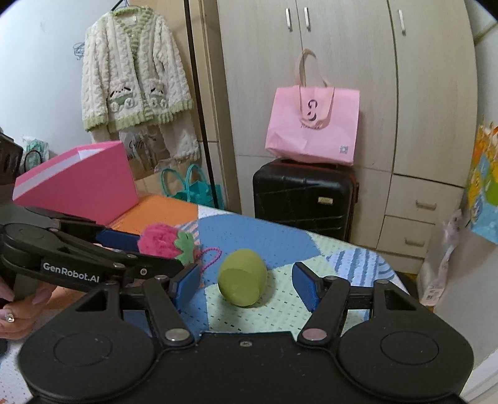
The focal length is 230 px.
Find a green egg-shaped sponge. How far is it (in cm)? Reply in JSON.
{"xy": [242, 271], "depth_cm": 16.9}
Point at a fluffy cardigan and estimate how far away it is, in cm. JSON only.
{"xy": [133, 82], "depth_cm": 84.6}
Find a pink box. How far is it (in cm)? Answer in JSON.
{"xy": [89, 181], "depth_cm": 27.2}
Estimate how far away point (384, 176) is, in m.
0.786
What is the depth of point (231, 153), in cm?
131.2
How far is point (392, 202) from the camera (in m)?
0.816
